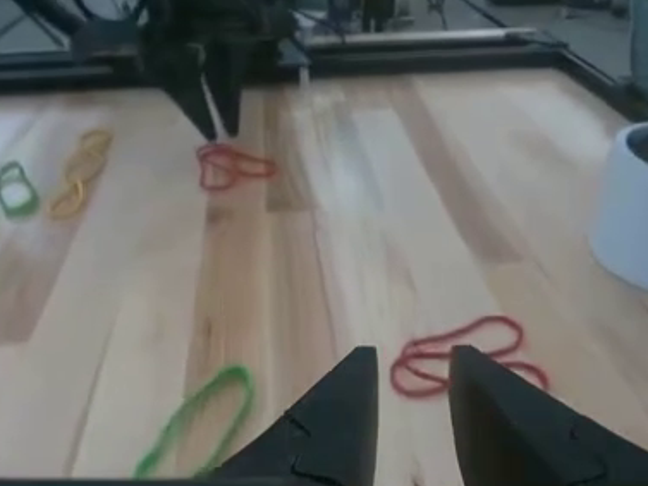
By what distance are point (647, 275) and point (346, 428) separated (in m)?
0.318

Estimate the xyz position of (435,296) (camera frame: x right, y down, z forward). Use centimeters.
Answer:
(6.7, 3.2, 33.0)

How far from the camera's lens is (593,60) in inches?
25.09

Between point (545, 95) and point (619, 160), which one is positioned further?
point (545, 95)

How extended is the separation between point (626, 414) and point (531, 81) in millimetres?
482

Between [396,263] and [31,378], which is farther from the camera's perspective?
[396,263]

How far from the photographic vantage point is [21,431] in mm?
260

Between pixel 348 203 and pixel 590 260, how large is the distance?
0.175 metres

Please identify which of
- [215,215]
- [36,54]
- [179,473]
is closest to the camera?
[179,473]

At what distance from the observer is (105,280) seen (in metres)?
0.353

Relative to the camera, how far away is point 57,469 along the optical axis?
0.243m

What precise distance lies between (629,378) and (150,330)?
25.7 centimetres

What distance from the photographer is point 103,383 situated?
0.283 metres

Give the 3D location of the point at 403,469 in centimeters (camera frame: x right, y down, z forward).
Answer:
(3.4, 9.8, 23.5)

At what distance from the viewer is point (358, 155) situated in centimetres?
48.9

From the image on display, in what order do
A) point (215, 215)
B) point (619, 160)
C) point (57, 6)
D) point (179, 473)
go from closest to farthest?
point (179, 473) < point (619, 160) < point (215, 215) < point (57, 6)

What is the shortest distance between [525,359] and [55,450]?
9.04 inches

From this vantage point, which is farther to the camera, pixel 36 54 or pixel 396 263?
pixel 36 54

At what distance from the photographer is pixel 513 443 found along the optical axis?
0.070 metres

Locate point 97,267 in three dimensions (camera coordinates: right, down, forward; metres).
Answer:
(-0.144, 0.016, 0.366)

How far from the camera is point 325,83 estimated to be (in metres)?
0.643

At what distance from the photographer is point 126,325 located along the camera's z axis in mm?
319

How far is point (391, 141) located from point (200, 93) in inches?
6.67
